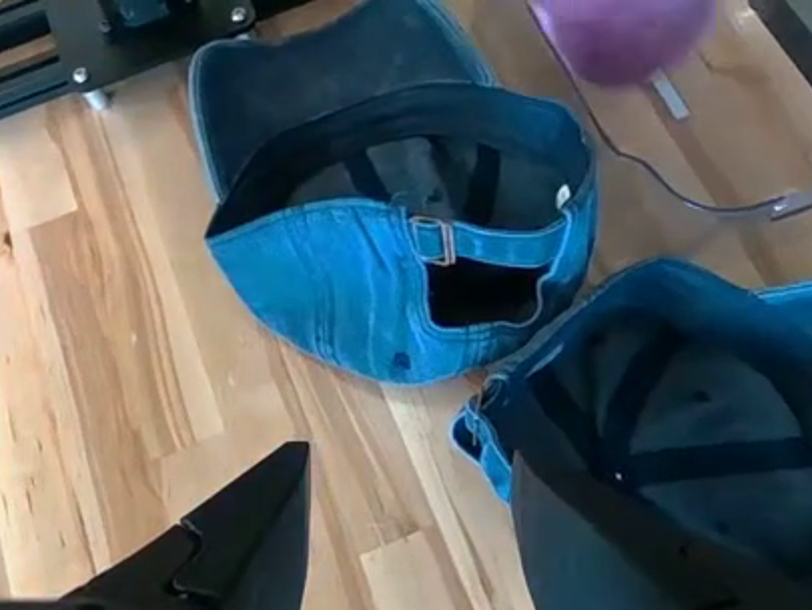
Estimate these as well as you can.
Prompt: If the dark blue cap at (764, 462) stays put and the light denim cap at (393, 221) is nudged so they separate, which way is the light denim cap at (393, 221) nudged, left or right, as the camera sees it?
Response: Left

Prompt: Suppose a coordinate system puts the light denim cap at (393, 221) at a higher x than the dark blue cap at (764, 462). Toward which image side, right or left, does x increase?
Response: Left

